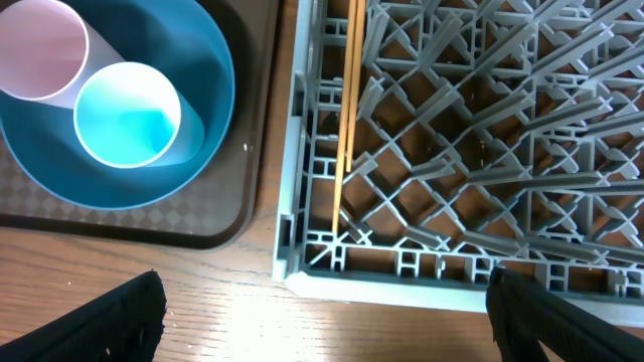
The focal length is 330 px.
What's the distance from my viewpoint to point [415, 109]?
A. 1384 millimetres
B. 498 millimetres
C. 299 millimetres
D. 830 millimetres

C

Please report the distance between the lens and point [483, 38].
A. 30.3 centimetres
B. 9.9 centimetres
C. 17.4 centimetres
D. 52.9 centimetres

A

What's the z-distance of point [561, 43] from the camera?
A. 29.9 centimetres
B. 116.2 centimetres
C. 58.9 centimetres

A

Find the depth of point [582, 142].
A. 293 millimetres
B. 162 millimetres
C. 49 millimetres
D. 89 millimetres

A

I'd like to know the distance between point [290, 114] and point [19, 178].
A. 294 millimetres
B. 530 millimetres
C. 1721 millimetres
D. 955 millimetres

A

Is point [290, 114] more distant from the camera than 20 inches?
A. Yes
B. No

B

